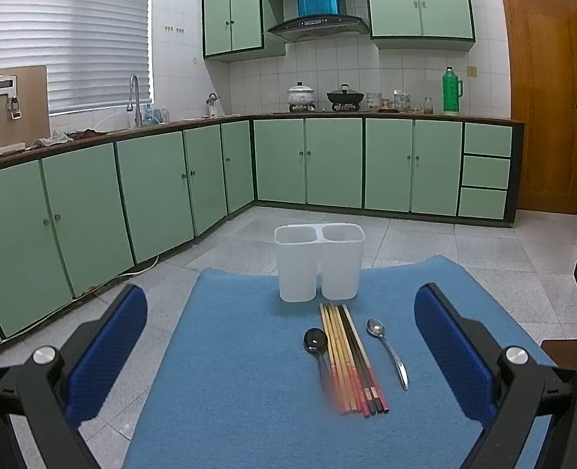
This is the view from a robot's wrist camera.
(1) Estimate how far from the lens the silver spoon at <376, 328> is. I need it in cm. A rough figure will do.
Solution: About 49 centimetres.
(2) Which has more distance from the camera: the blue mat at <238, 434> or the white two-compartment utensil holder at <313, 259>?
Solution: The white two-compartment utensil holder is further away.
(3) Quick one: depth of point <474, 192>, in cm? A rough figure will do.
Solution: It's about 207 centimetres away.
